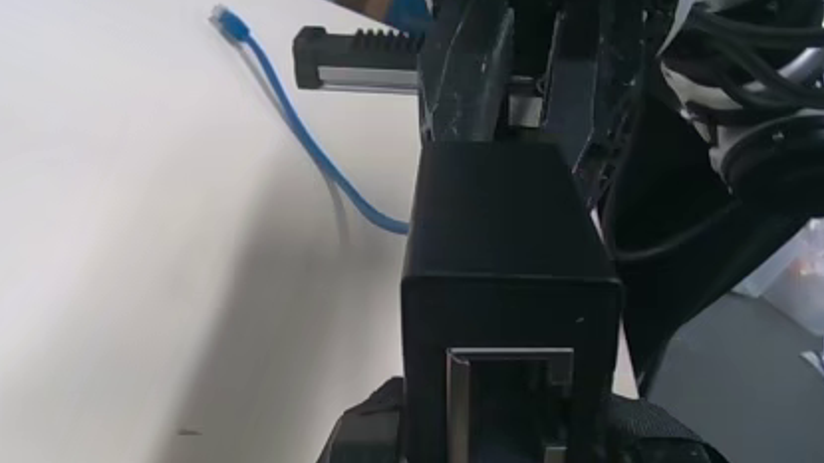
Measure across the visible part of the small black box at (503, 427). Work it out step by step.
Actual size ≈ 1.9 cm
Edges: (408, 427), (602, 427)
Size in the image = 602 - 408 = 194 px
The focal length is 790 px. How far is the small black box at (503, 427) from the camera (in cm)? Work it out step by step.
Distance from the camera = focal length * actual size / size in the image = 790 * 1.9 / 194 = 7.7 cm
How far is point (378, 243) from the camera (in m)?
0.35
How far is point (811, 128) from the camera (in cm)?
29.9
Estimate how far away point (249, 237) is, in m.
0.31
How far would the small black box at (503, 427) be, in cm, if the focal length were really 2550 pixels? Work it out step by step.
Distance from the camera = focal length * actual size / size in the image = 2550 * 1.9 / 194 = 25.0 cm
